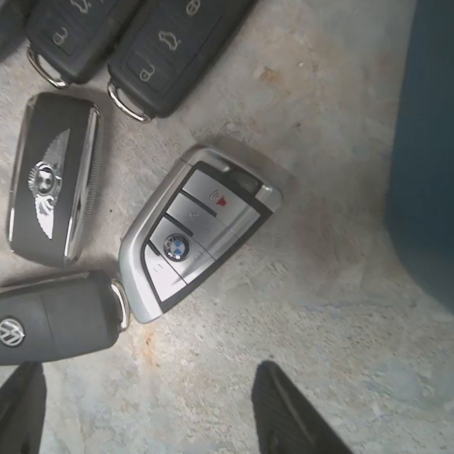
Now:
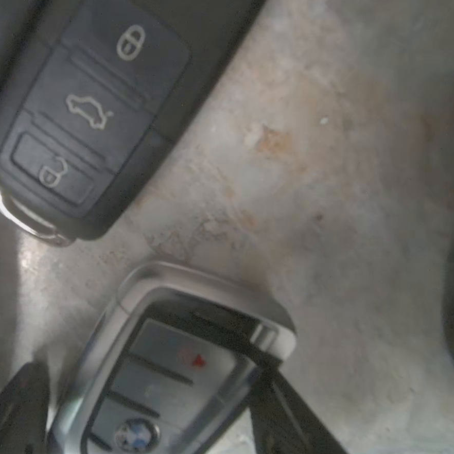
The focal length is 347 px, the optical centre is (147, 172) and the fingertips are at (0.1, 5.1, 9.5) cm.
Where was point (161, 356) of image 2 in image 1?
[200, 194]
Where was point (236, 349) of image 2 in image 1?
[245, 198]
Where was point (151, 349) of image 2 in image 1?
[195, 189]
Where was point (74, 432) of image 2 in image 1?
[139, 237]
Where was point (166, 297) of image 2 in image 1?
[208, 158]
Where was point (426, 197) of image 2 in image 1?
[367, 116]
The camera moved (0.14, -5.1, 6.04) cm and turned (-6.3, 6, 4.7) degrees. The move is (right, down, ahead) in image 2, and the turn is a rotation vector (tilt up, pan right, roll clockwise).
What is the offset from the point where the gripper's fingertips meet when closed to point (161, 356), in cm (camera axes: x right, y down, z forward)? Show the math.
Match in image 1: (200, 194)
Lens distortion: small
With the camera's turn undone = (200, 194) rotated by (6.3, -6, -4.7) degrees = (163, 153)
Shift in y = 153 - 356 = -203 px
Pixels from centre = 153 - 172 = -19 px
Depth = (focal length * move down - pixels from centre * move ahead) / shift = (347 * (-5.1) - (-19) * 6.04) / (-203) = (-1769.7 - (-114.76)) / (-203) = -1654.94 / (-203) = 8.2 cm
Right of the camera ≈ 0.3 cm
Down from the camera ≈ 4.0 cm
Offset = (right, down, depth) - fingertips = (0.3, 4.0, 8.2) - (0.1, 5.1, 9.5) = (0.2, -1.1, -1.3) cm
Between the fingers? maybe
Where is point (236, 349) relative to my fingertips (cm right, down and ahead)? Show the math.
Match in image 1: (245, 198)
Lens distortion: small
With the camera's turn undone = (245, 198) rotated by (6.3, -6, -4.7) degrees = (207, 153)
Shift in y = 153 - 349 = -196 px
Pixels from centre = 153 - 172 = -19 px
Depth = (focal length * move down - pixels from centre * move ahead) / shift = (347 * (-5.1) - (-19) * 6.04) / (-196) = (-1769.7 - (-114.76)) / (-196) = -1654.94 / (-196) = 8.4 cm
Right of the camera ≈ 2.2 cm
Down from the camera ≈ 4.0 cm
Offset = (right, down, depth) - fingertips = (2.2, 4.0, 8.4) - (0.1, 5.1, 9.5) = (2.1, -1.1, -1.1) cm
Between the fingers? maybe
